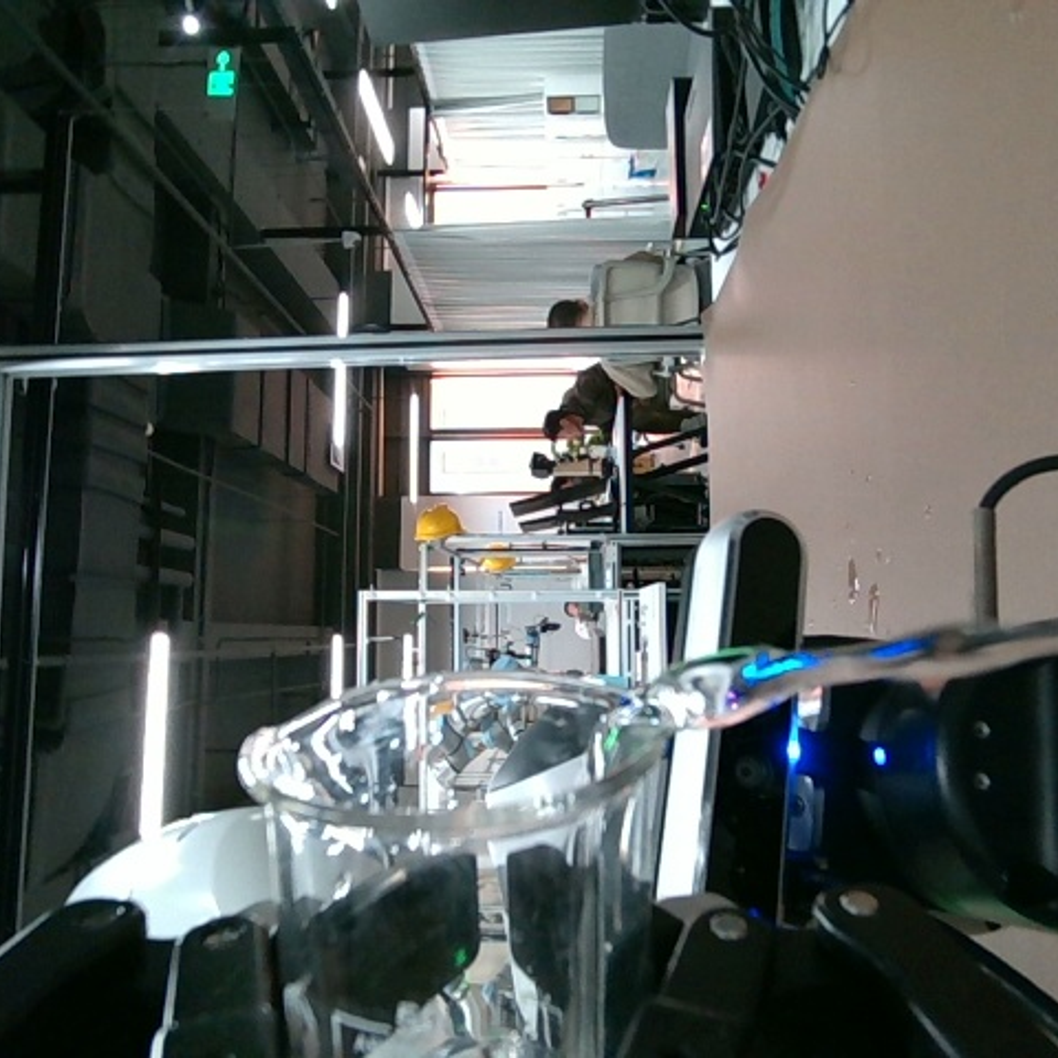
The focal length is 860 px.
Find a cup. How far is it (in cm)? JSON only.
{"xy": [466, 816], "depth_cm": 9.3}
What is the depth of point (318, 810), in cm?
9.6
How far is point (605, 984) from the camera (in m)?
0.099
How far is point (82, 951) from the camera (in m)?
0.095
